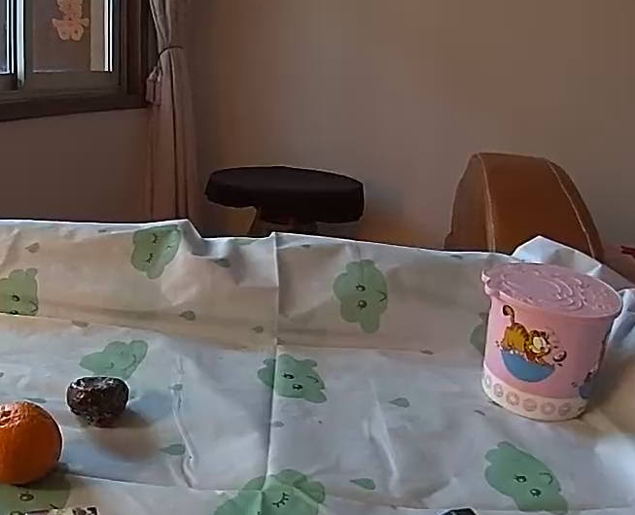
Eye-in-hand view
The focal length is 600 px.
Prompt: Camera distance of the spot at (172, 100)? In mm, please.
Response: 2378 mm

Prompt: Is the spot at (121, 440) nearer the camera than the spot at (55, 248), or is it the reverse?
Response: the spot at (121, 440)

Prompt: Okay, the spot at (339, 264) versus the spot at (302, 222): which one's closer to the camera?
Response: the spot at (339, 264)

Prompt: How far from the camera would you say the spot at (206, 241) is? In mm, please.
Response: 514 mm

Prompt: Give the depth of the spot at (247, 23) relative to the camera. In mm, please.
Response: 2546 mm

